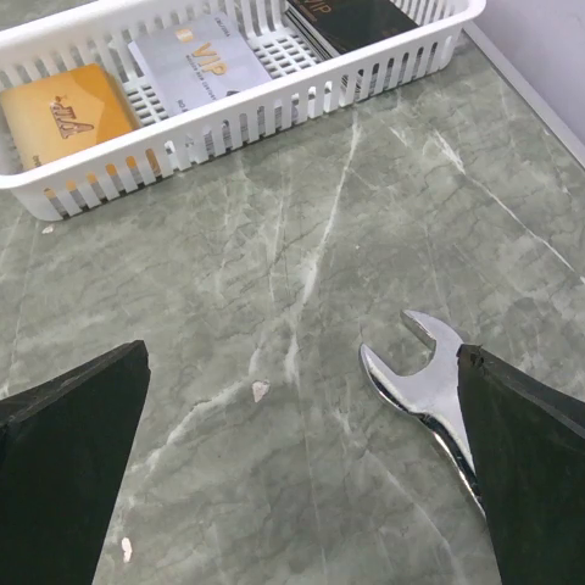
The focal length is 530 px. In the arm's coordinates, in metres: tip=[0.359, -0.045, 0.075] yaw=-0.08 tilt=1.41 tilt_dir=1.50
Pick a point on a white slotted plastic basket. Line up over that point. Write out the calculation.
White slotted plastic basket: pixel (82, 37)
Going straight down, the gripper lands at: (308, 429)
Offset right in the image ≈ -0.123 m
Offset up in the image ≈ 0.200 m
Image right, in the arm's axes = (cos(yaw), sin(yaw)) = (cos(-0.08), sin(-0.08)) = (0.997, -0.080)
Image up, in the arm's axes = (-sin(yaw), cos(yaw)) = (0.080, 0.997)
Move = offset right * image right + offset up * image up = -0.123 * (0.997, -0.080) + 0.200 * (0.080, 0.997) = (-0.107, 0.209) m
Target = tip + move = (0.359, -0.045) + (-0.107, 0.209) = (0.252, 0.164) m
Length of the move = sqrt((-0.107)^2 + 0.209^2) = 0.235 m
Lined up before moving (within 0.02 m)? 0.235 >= 0.02, so no
